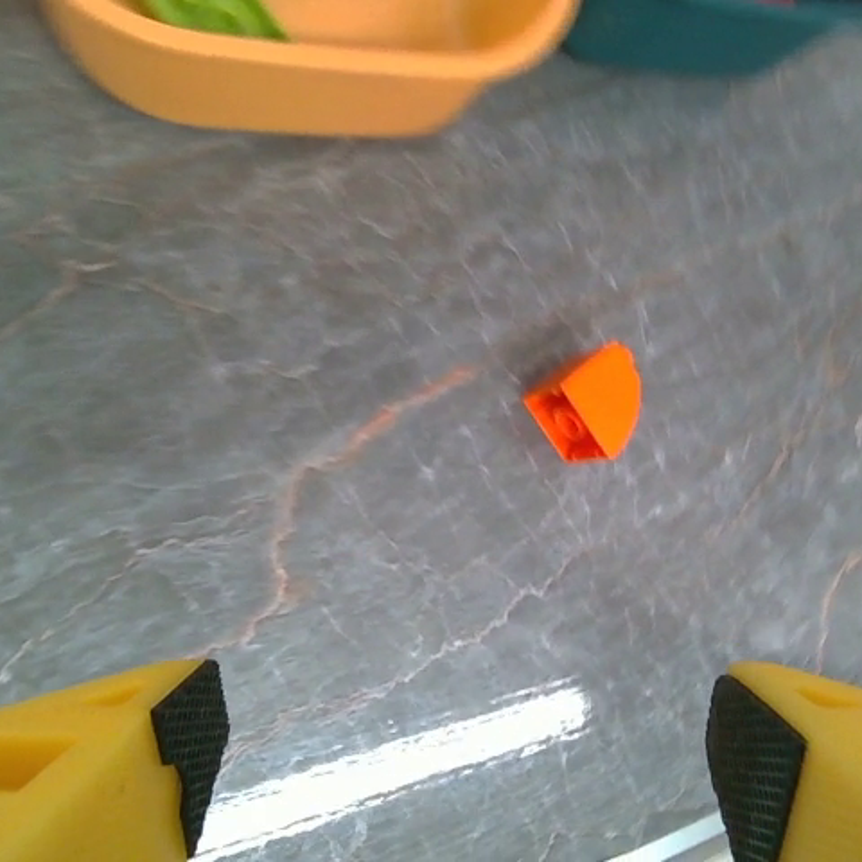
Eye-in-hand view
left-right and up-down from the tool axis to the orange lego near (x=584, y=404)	0.040 meters to the right, 0.025 meters down
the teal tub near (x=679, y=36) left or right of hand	right
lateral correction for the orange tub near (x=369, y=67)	left
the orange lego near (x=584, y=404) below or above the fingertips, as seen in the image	above
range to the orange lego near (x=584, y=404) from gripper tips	0.161 meters
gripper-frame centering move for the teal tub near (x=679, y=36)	0.078 meters to the right, 0.091 meters up
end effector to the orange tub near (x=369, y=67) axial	0.144 meters
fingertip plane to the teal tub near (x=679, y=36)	0.231 meters
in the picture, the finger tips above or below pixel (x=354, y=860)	above
